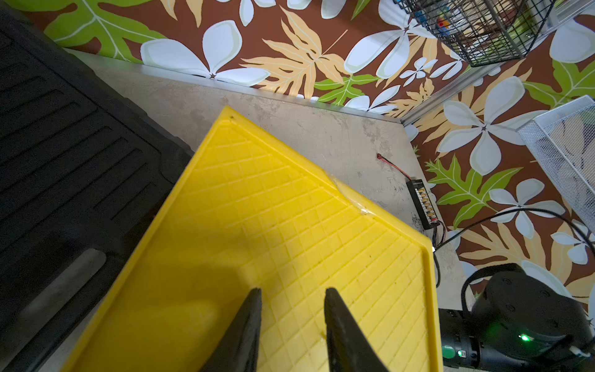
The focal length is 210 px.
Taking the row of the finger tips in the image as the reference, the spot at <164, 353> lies below it.
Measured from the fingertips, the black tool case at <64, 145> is 24.7 centimetres away.
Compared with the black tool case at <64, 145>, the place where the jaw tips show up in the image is lower.
